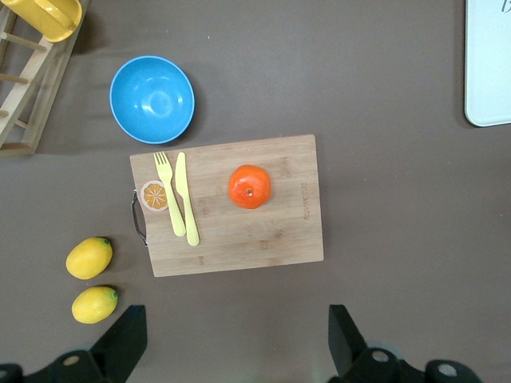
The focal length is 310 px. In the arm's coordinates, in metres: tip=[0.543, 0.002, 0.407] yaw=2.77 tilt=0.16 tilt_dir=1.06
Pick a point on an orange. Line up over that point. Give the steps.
Orange: at (249, 183)
Spot straight below the gripper: (256, 180)
Error right in the picture ~ -0.011 m
Error up in the picture ~ -0.004 m
Picture right, in the arm's axes = (cos(yaw), sin(yaw)) = (cos(2.77), sin(2.77)) = (-0.932, 0.363)
Picture up, in the arm's axes = (-sin(yaw), cos(yaw)) = (-0.363, -0.932)
Move = error right * picture right + error up * picture up = -0.011 * (-0.932, 0.363) + (-0.004) * (-0.363, -0.932) = (0.012, 0.000) m
New position = tip + move = (0.543, 0.002) + (0.012, 0.000) = (0.555, 0.002) m
Length of the move = sqrt(0.012**2 + 0.000**2) = 0.012 m
Lined up before moving (within 0.02 m)? 0.012 < 0.02, so yes
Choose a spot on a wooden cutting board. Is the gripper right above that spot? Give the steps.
Wooden cutting board: at (277, 233)
Spot straight below the gripper: (256, 180)
Error right in the picture ~ 0.036 m
Error up in the picture ~ -0.111 m
Picture right, in the arm's axes = (cos(yaw), sin(yaw)) = (cos(2.77), sin(2.77)) = (-0.932, 0.363)
Picture up, in the arm's axes = (-sin(yaw), cos(yaw)) = (-0.363, -0.932)
Move = error right * picture right + error up * picture up = 0.036 * (-0.932, 0.363) + (-0.111) * (-0.363, -0.932) = (0.007, 0.117) m
New position = tip + move = (0.543, 0.002) + (0.007, 0.117) = (0.550, 0.119) m
Length of the move = sqrt(0.007**2 + 0.117**2) = 0.117 m
Lined up (within 0.02 m)? 0.117 >= 0.02, so no
